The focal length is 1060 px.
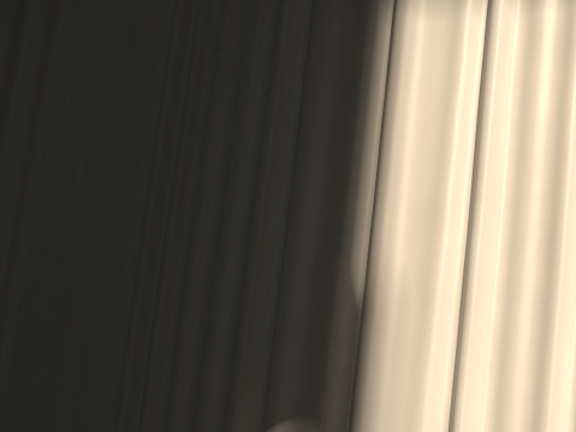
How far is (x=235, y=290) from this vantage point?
6.46 metres

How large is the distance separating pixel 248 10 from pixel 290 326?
2.11 m

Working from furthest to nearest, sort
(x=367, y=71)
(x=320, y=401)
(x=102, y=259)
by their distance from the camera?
1. (x=102, y=259)
2. (x=367, y=71)
3. (x=320, y=401)

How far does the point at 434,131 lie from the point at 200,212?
155 centimetres

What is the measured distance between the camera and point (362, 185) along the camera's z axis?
6.28m

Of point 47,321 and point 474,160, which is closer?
point 474,160

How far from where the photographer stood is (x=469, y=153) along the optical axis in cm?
606

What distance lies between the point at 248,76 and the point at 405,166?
49.2 inches

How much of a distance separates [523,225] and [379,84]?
1.28 m

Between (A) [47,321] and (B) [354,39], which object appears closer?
(B) [354,39]

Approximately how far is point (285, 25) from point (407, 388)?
240cm

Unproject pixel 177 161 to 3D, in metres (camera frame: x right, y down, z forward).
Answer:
(-0.71, -0.34, 6.79)

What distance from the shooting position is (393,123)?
6205mm

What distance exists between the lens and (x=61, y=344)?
6880 mm

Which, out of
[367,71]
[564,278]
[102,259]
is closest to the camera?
[564,278]

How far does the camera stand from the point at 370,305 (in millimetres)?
5976

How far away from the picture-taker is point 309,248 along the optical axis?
6281mm

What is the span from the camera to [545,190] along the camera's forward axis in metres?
5.79

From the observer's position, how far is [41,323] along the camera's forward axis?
7.00 m

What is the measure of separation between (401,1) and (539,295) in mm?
1949

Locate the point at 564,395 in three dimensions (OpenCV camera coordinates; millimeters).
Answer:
(1440, 936, 5496)

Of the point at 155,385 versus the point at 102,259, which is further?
the point at 102,259

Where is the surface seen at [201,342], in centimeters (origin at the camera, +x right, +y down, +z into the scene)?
(-54, 78, 648)
